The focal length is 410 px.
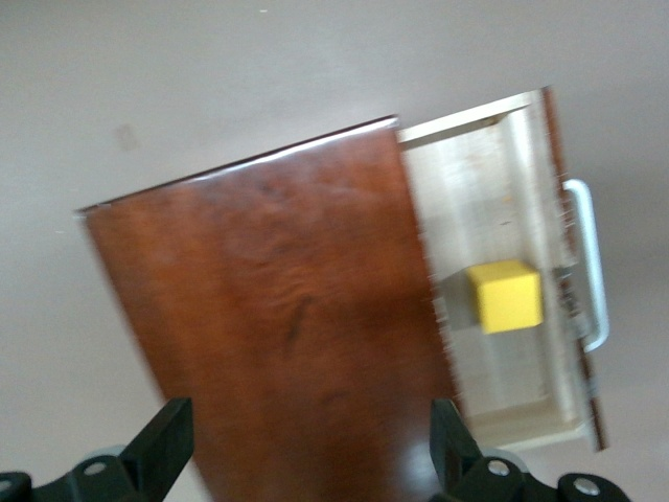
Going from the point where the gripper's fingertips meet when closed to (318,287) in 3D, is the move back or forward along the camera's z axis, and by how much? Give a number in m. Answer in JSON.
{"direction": "forward", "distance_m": 0.155}

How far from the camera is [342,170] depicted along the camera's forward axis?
29.4 centimetres

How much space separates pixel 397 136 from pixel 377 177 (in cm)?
3.2

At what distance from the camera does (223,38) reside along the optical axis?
47.1 cm

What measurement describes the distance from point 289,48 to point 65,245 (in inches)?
15.91

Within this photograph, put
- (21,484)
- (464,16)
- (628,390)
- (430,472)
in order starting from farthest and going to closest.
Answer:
1. (628,390)
2. (464,16)
3. (430,472)
4. (21,484)

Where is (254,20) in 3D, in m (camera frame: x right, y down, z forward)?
(-0.096, -0.271, 0.464)

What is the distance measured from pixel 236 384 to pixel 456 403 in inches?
7.40

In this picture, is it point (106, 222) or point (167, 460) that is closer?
point (167, 460)

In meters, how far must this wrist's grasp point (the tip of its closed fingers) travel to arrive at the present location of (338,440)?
0.220

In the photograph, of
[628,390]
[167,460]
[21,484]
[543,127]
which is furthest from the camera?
[628,390]

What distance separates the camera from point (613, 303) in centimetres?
51.6

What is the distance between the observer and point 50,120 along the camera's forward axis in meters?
0.513

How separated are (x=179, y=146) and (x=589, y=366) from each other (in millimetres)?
510

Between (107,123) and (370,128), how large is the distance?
39.4cm

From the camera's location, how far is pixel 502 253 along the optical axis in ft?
1.287

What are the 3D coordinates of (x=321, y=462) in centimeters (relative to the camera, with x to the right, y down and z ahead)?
(-1.5, 18.8, 36.6)

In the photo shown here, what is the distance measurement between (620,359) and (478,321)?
0.273m

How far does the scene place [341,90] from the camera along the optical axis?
47.6 centimetres

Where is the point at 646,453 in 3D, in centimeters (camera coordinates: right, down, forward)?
(43.7, 28.0, 57.0)

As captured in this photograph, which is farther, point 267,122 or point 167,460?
point 267,122

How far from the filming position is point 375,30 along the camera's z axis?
17.96 inches

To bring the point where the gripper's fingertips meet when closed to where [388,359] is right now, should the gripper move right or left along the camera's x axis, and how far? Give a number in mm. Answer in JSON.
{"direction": "right", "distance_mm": 52}

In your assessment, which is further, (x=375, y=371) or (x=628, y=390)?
(x=628, y=390)

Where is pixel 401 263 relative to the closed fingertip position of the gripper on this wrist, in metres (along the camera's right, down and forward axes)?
(0.059, -0.057, 0.145)

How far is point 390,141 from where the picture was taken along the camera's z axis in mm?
287

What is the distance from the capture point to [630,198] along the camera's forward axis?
1.573ft
